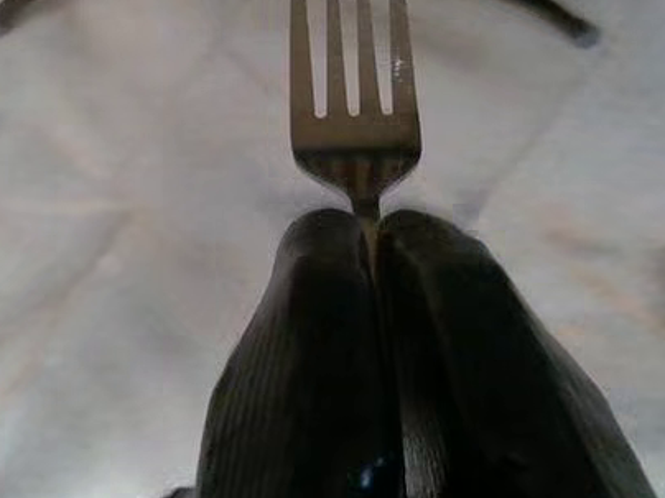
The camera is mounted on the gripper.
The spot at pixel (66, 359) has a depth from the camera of 25.7 inches.
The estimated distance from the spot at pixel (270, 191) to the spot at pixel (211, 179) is 2.4 inches.
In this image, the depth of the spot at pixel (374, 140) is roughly 4.5 inches.
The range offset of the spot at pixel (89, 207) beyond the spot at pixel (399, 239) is 23.0 inches.
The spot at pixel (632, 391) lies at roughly 27.0 inches from the camera.
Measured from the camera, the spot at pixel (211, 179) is 26.5 inches away.
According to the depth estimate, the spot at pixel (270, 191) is 26.5 inches from the camera.
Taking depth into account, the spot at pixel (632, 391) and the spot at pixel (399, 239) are 26.8 inches apart.
